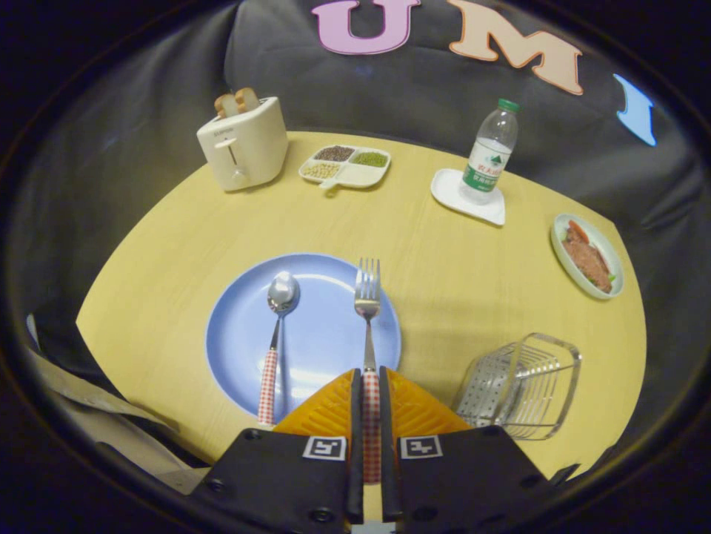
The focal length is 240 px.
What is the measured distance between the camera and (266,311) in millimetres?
266

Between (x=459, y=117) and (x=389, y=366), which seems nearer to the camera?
(x=389, y=366)

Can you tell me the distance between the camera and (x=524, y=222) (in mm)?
366

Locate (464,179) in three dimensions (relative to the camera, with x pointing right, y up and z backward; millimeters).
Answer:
(187, 179, -369)

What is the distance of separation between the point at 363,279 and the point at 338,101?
66.0cm

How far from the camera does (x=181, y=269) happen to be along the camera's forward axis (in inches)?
12.64

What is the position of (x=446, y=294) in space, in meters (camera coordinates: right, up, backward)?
(0.114, -0.039, -0.286)

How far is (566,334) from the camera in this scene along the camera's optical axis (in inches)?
9.24

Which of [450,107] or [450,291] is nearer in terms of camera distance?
[450,291]

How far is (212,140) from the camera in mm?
306

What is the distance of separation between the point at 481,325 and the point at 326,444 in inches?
10.20

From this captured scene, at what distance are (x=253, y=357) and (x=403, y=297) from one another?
19.2 cm

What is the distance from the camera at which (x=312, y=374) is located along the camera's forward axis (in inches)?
8.91

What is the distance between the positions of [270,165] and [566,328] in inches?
23.30

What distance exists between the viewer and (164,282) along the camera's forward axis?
1.011ft

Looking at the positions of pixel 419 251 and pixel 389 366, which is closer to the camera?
pixel 389 366

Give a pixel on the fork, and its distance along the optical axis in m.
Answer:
(369,312), 0.200 m

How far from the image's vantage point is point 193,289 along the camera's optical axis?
0.299 metres
